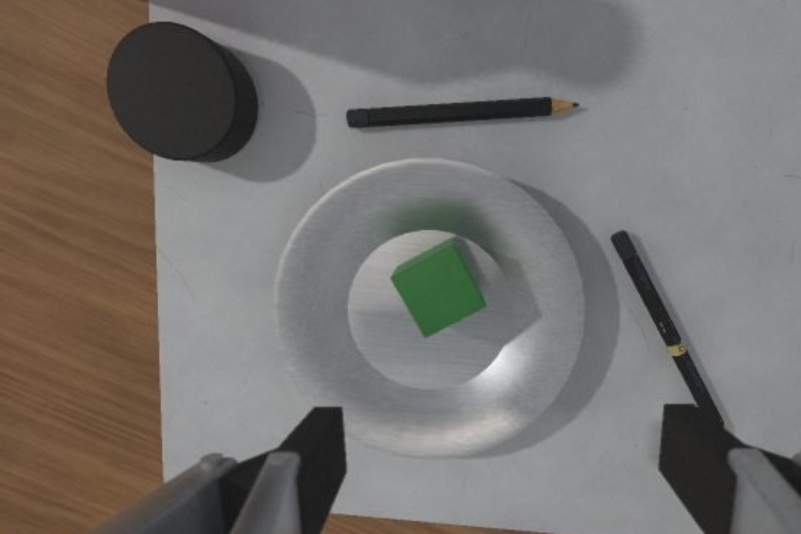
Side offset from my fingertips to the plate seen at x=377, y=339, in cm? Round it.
5 centimeters to the left.
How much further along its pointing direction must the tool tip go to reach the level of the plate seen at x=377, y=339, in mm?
About 107 millimeters.
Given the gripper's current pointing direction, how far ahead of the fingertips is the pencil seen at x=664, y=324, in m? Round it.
About 0.11 meters.
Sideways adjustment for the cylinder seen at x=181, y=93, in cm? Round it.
12 centimeters to the left.
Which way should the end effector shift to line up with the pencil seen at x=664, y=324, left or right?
Right.
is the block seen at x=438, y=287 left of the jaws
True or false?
True.
